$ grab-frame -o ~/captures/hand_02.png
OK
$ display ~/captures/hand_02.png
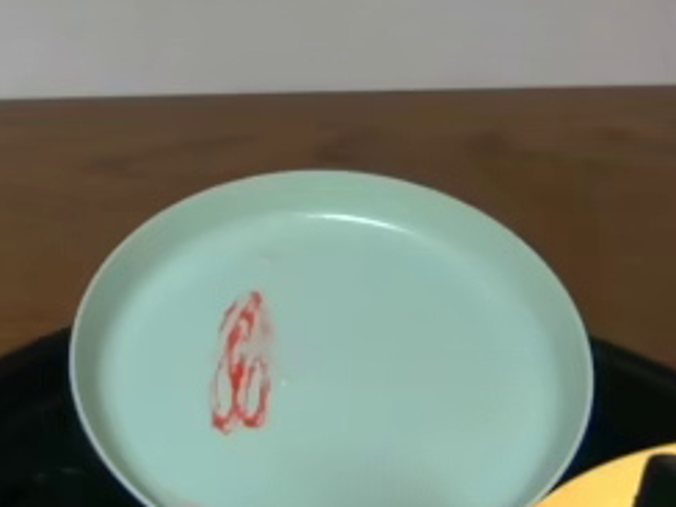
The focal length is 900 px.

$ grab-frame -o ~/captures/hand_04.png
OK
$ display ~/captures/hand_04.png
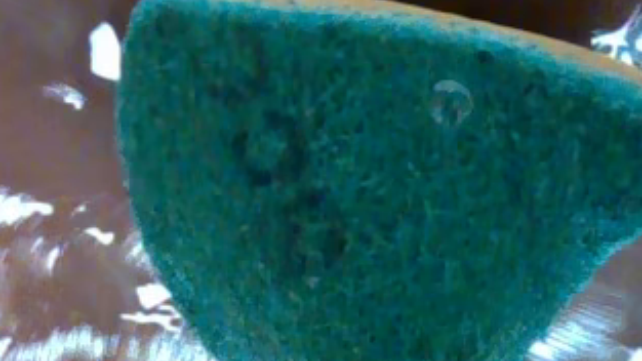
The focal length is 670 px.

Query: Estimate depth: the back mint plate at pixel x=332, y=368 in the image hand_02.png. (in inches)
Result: 13.7
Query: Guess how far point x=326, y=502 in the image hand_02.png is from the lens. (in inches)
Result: 12.0
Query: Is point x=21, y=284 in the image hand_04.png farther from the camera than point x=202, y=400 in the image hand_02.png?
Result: no
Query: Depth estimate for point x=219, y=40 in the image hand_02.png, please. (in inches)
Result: 23.3
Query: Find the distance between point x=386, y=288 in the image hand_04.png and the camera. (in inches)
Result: 2.8
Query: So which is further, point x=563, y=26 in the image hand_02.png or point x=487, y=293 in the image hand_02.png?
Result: point x=563, y=26 in the image hand_02.png
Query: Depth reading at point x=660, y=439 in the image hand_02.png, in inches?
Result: 13.6
